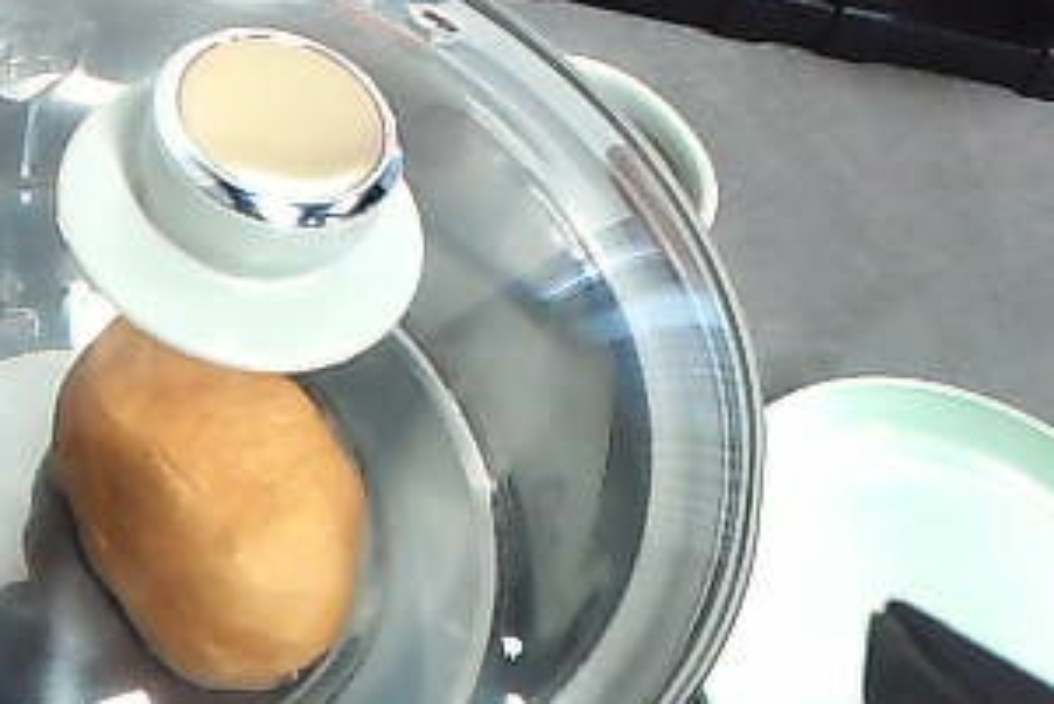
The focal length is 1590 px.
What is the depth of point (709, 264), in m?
0.370
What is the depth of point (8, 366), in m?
0.431
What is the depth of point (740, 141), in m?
0.626
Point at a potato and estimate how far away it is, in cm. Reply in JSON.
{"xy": [215, 492], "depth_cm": 34.7}
